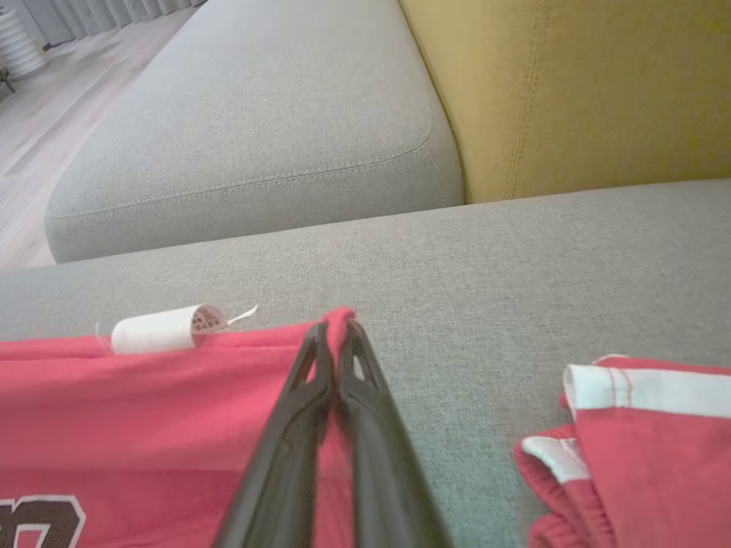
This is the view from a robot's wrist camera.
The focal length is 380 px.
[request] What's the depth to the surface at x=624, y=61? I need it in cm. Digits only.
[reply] 30.2
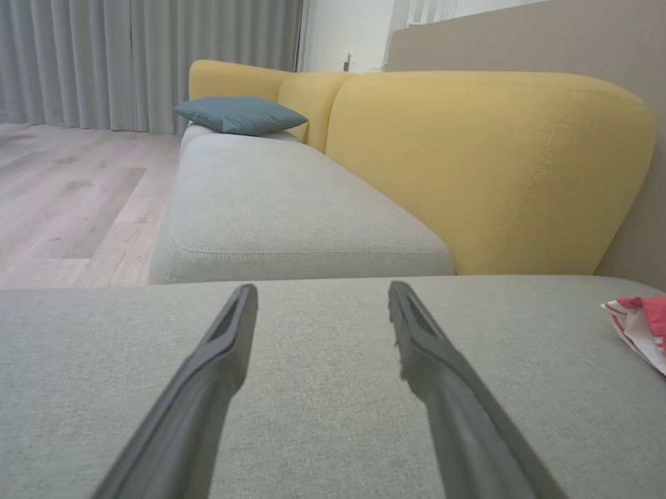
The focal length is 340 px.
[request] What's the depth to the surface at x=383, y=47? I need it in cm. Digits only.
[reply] 173.7
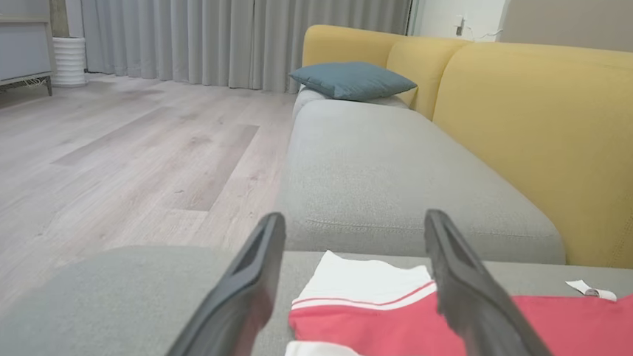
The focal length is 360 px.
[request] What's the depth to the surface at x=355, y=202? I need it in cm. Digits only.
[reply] 65.3
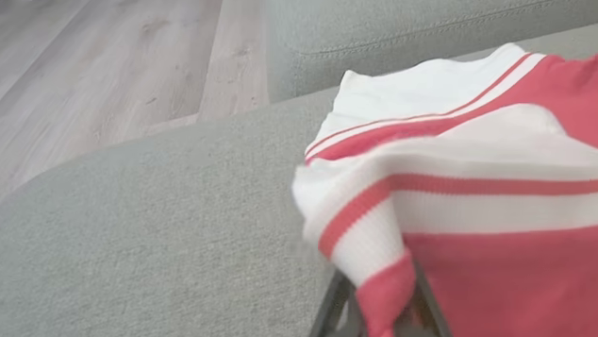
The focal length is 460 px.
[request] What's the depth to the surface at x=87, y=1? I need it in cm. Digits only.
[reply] 257.9
